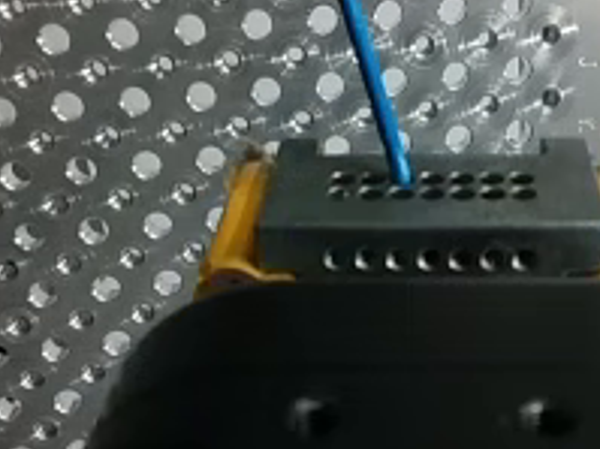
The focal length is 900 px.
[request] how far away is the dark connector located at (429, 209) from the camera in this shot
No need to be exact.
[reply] About 11cm
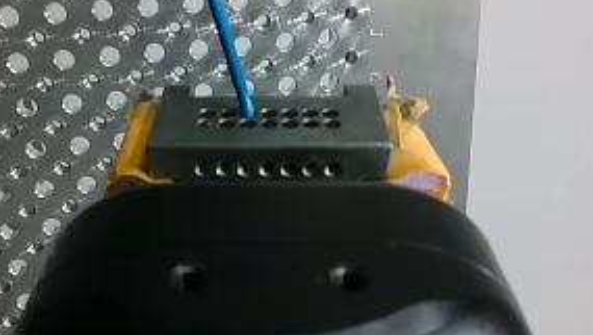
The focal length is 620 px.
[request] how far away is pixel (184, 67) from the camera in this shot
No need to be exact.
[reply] About 28cm
